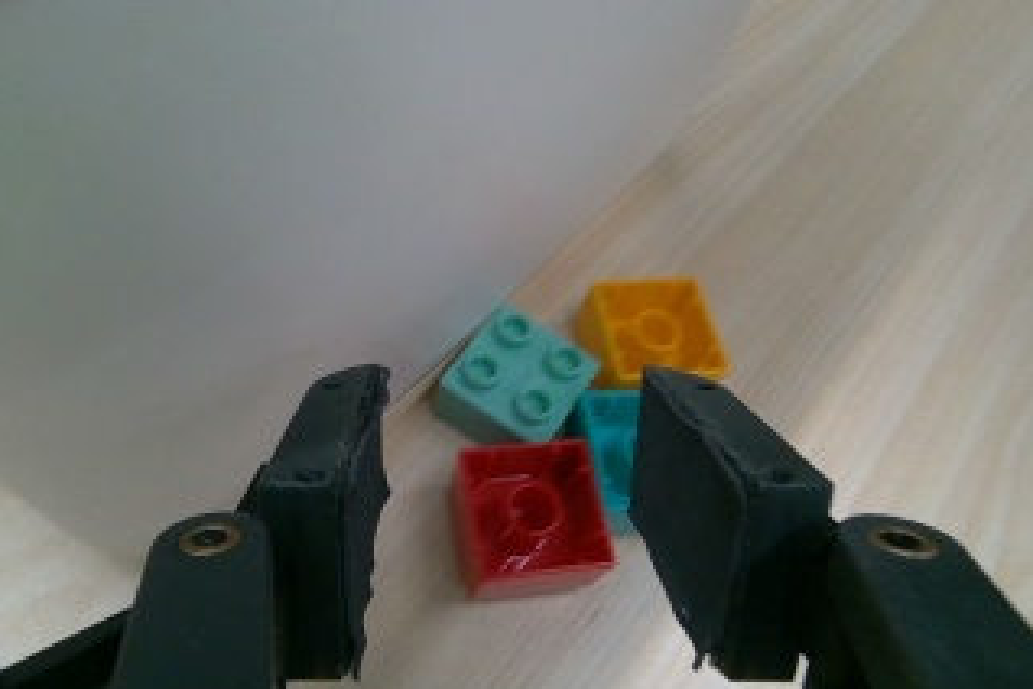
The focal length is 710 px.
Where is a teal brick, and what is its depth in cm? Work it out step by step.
Location: (514, 381)
Edge pixels: (462, 352), (563, 417)
Span in the image = √((563 - 462)² + (417 - 352)²) = 120 px
Actual span ≈ 3.0 cm
Depth = focal length × actual span / span in the image = 710 × 3.0 / 120 = 17.8 cm
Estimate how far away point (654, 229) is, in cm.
24.0
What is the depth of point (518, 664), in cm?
16.6
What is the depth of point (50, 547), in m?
0.167
